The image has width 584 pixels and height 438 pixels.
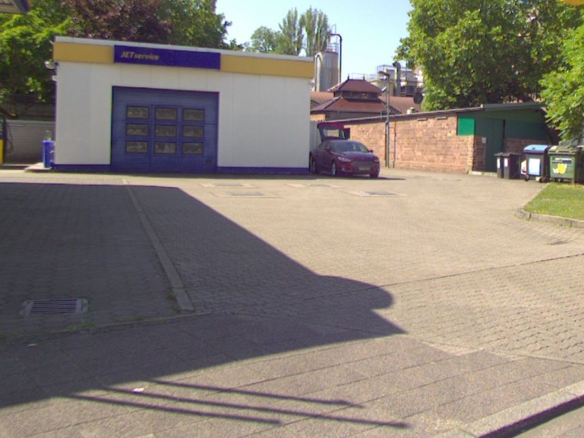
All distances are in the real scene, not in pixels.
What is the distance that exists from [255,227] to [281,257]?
267 centimetres

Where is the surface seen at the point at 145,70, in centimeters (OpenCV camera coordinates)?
(-518, -516, 2473)

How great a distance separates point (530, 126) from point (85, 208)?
1109 inches

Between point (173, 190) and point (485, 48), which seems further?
point (485, 48)

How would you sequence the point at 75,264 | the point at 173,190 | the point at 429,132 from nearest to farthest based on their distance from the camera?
the point at 75,264
the point at 173,190
the point at 429,132

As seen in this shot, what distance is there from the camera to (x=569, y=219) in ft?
41.8

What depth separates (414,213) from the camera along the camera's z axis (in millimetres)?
14246

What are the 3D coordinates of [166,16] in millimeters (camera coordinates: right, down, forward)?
(-8340, -13078, 45715)

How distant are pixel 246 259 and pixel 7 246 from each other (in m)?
2.89

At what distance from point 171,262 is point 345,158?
18.2m

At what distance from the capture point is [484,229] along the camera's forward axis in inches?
484

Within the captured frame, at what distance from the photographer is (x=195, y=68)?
25.2m

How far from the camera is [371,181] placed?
23.8 metres

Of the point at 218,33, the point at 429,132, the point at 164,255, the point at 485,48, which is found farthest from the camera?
the point at 218,33

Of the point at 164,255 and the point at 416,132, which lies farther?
the point at 416,132

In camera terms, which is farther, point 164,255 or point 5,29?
point 5,29

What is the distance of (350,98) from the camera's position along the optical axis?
55.3 metres

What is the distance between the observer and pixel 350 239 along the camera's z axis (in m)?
10.3

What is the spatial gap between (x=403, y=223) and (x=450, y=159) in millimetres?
22520

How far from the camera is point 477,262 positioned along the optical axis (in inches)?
345

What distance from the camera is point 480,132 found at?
32366 millimetres

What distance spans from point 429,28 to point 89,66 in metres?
21.2

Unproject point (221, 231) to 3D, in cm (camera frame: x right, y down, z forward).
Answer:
(-105, 17, 1064)
